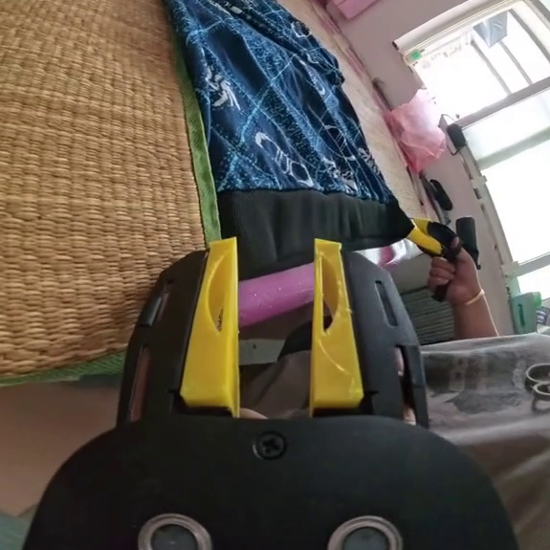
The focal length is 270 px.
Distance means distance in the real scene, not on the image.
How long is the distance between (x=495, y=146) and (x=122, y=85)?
7.179ft

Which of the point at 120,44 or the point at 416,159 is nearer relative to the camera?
the point at 120,44

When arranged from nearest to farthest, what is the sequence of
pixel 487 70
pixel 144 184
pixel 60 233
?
pixel 60 233 → pixel 144 184 → pixel 487 70

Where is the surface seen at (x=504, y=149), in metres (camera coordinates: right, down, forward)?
(1.618, -0.816, 1.325)

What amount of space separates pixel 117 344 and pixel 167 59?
283 mm

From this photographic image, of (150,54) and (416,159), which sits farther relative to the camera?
(416,159)

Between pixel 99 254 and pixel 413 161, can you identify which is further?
pixel 413 161

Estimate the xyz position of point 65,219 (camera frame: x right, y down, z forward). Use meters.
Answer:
(-0.121, -0.028, 0.126)

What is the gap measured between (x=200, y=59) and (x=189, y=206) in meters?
0.189

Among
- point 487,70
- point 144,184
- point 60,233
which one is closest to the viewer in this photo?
point 60,233

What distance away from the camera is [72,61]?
0.439ft

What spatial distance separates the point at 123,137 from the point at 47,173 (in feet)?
0.223

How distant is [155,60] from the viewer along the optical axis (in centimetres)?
20.5

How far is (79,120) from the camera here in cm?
13.9

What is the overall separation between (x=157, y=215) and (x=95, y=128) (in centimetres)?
8.1

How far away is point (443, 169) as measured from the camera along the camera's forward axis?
5.218ft

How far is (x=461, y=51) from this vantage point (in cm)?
126.2

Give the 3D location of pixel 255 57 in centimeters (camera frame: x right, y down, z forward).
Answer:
(-3.5, -36.0, 35.7)

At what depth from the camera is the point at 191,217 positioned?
0.196m

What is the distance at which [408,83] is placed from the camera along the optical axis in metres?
1.484

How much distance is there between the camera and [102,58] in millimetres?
157

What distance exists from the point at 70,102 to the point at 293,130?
0.324 m

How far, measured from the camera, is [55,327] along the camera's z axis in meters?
0.111
